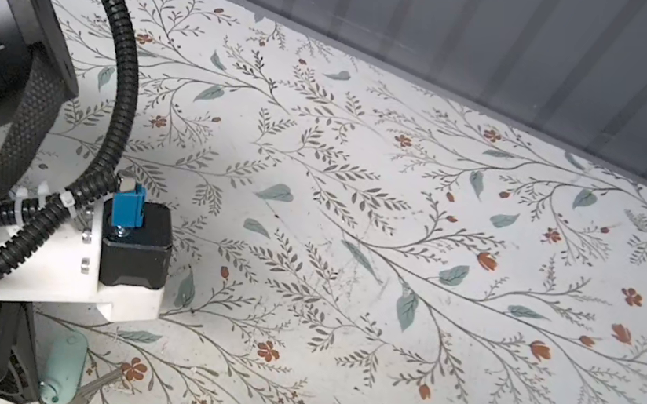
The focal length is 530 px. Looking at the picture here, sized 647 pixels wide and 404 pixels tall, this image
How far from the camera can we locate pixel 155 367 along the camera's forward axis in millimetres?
313

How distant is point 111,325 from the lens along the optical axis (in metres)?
0.319

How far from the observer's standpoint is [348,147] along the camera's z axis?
496mm

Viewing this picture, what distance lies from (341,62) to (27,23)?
17.15 inches

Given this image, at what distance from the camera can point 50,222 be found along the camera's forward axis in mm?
171

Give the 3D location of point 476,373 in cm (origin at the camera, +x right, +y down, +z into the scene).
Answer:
(10.1, 11.4, 39.1)

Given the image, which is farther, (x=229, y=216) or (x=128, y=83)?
(x=229, y=216)

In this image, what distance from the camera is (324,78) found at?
21.55 inches

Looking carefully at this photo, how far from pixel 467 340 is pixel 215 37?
1.149 feet

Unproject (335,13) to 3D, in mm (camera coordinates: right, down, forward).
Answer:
(4, -183, 613)

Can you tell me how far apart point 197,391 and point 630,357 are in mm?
325

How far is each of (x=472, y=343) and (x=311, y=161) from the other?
18.6 centimetres

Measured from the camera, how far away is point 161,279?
0.222 meters

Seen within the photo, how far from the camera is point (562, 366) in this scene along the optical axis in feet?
1.375

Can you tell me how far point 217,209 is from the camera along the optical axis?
16.10 inches
